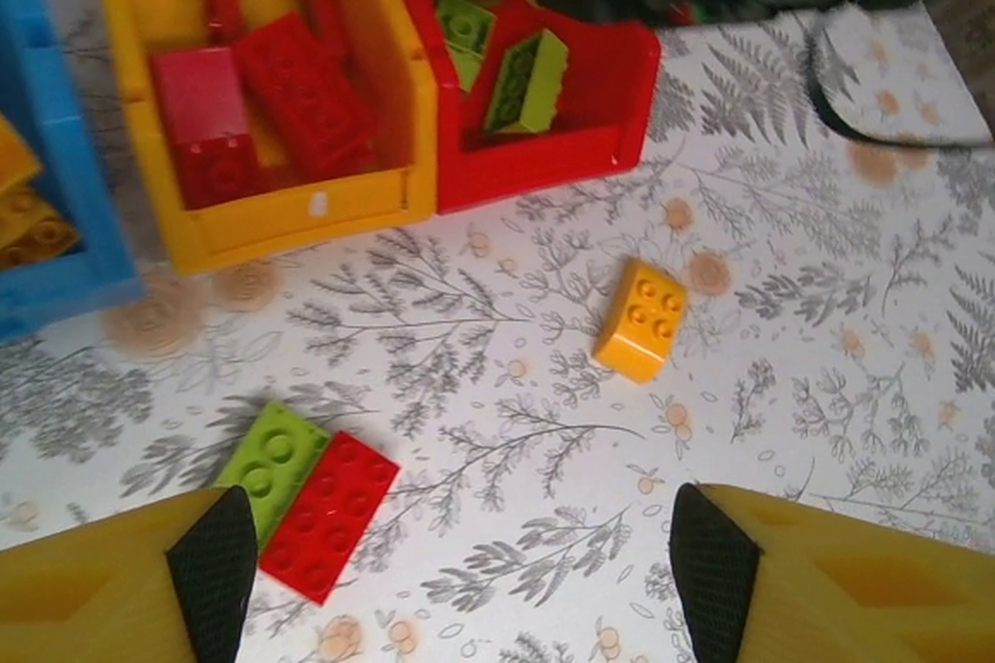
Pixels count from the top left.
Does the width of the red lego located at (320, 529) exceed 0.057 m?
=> no
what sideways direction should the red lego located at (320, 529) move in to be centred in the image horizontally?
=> right
